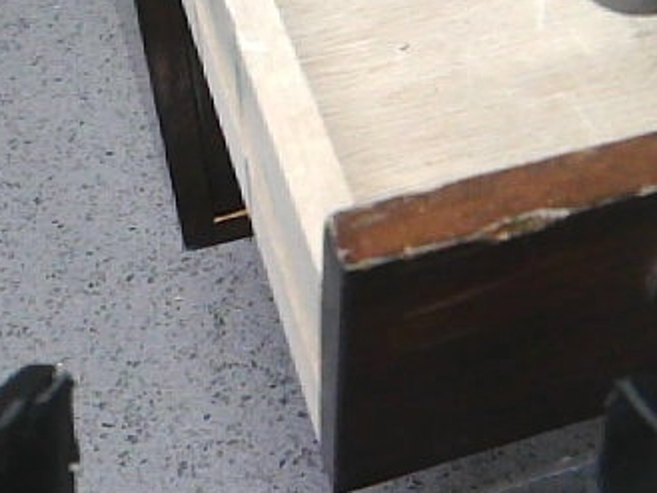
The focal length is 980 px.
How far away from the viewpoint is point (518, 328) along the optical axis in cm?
15.0

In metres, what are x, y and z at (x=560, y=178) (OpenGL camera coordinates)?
(0.031, 0.009, -0.131)

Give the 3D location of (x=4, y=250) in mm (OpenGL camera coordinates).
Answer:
(-117, -1, -359)

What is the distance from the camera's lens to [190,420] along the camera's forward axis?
31.8 centimetres

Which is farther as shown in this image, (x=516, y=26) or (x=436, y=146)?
(x=516, y=26)

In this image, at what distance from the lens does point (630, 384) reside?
111 mm

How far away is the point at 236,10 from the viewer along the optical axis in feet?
0.57

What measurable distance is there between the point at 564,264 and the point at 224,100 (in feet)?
0.34

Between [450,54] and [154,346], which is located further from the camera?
[154,346]

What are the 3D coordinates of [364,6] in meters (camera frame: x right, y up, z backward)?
(0.010, 0.064, -0.259)

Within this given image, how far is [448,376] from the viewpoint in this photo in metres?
0.16

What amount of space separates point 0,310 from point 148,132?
0.09 metres

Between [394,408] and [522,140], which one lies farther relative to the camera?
[522,140]

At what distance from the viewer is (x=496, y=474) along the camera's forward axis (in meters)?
0.30

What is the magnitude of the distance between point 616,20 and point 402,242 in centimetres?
16.0

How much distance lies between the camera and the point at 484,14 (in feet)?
0.85

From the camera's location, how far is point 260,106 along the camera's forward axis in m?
0.16

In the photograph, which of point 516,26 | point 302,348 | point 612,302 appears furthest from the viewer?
point 516,26

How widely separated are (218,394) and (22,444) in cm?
22.8

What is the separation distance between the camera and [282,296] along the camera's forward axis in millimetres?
191

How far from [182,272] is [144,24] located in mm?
105

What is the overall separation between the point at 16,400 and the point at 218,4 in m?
0.11

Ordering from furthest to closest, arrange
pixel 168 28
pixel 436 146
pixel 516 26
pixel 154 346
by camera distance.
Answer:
pixel 154 346 > pixel 168 28 > pixel 516 26 > pixel 436 146
